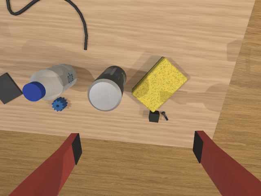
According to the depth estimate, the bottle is 27.4 centimetres from the camera.
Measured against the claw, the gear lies left.
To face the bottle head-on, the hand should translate 14.5 centimetres left and 1.7 centimetres up.
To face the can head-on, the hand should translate 4.1 centimetres left and 1.7 centimetres up.
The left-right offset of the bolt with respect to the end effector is 7.4 centimetres right.
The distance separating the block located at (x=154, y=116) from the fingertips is 23.7 centimetres.
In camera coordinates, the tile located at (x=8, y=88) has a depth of 38.1 centimetres.
